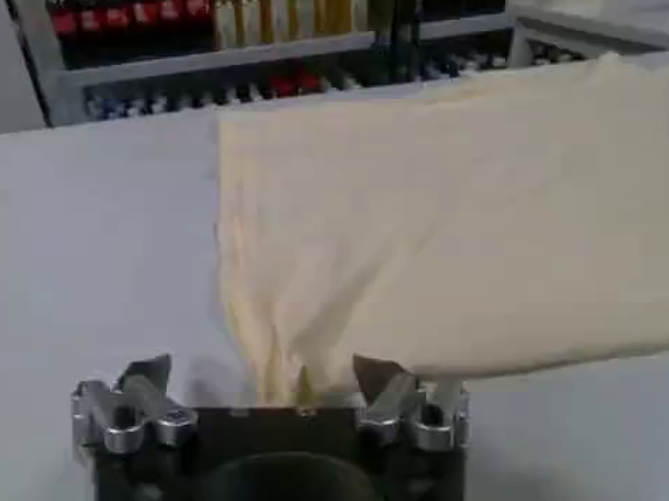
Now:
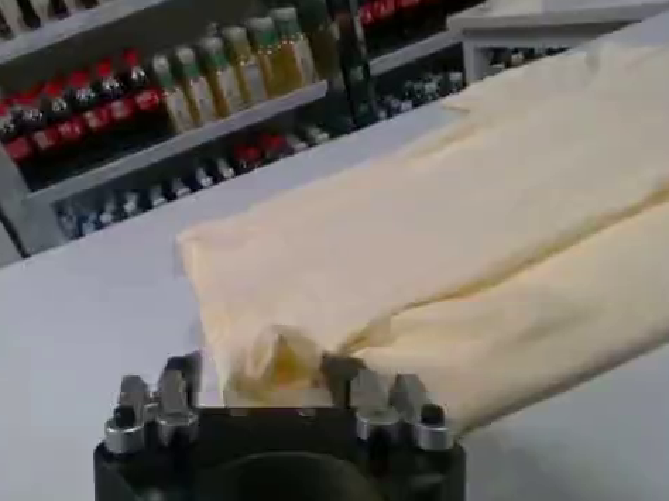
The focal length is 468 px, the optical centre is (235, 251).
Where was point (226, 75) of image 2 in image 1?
[279, 1]
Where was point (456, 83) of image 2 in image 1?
[497, 68]
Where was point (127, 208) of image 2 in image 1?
[155, 107]
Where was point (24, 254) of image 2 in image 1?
[49, 128]
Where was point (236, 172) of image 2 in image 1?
[265, 98]
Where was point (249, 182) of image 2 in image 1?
[278, 103]
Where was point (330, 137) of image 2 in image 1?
[363, 87]
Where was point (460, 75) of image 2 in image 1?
[503, 61]
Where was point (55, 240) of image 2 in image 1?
[80, 120]
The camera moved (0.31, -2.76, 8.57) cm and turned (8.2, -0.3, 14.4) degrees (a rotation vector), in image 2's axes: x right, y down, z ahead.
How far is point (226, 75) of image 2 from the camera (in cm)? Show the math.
In image 1: (279, 1)
Lens distortion: small
Without the rotation = (279, 1) rotated by (-8.2, 0.3, -14.4) degrees = (227, 78)
Disparity in y = 78 - 75 = 3 px, too small to triangulate
Estimated depth ~ 123.5 cm
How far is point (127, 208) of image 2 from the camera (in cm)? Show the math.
In image 1: (155, 107)
Lens distortion: small
Without the rotation = (155, 107) rotated by (-8.2, 0.3, -14.4) degrees = (136, 200)
Disparity in x = 136 - 127 = 9 px, too small to triangulate
Estimated depth ~ 132.3 cm
